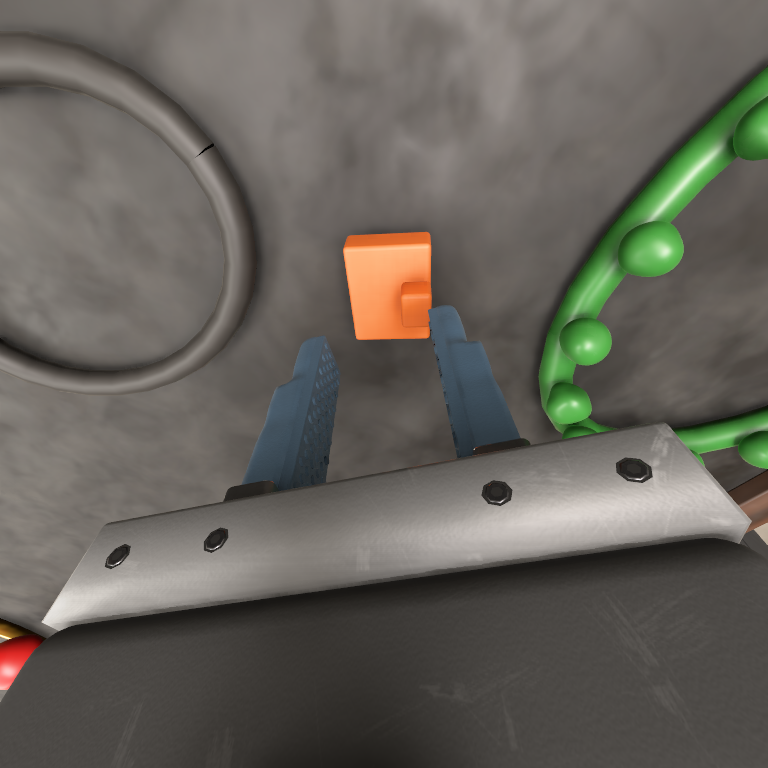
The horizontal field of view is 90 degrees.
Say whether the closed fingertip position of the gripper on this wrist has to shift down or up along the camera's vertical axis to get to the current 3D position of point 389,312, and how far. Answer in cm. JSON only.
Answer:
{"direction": "up", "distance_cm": 2.0}

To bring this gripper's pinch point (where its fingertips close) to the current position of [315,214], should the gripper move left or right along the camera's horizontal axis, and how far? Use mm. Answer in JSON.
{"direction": "left", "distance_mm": 32}

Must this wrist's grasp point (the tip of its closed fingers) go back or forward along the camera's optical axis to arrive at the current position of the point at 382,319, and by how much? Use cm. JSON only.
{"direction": "forward", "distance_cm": 4.2}

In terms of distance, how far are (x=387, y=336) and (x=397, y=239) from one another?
5.0cm

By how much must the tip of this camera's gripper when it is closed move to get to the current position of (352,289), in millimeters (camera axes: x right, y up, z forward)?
(-14, 29, 31)

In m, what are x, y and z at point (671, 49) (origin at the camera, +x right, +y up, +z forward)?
(0.113, 0.131, 0.149)

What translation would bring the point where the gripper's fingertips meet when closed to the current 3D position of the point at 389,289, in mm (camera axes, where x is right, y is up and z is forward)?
(4, 29, 30)

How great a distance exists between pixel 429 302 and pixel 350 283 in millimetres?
40

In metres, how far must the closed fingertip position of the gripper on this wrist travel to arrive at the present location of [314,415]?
0.049

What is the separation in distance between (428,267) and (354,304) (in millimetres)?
41

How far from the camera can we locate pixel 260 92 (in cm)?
15.6

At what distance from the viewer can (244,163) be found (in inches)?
6.74

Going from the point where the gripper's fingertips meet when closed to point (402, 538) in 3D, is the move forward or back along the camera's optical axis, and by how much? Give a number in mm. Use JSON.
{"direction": "back", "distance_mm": 94}

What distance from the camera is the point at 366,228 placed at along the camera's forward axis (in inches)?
7.43

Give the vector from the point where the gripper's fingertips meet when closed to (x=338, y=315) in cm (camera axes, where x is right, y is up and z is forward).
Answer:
(-2.5, 2.3, 6.4)

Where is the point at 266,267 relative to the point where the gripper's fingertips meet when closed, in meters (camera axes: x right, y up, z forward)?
(-0.061, 0.045, 0.047)

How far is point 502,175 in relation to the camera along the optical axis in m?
0.175

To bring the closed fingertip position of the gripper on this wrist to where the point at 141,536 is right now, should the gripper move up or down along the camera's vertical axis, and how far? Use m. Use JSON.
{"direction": "down", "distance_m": 0.047}

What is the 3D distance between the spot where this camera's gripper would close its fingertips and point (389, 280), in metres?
0.042

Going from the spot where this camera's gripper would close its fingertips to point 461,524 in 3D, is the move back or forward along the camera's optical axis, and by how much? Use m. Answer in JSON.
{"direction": "back", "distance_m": 0.095}
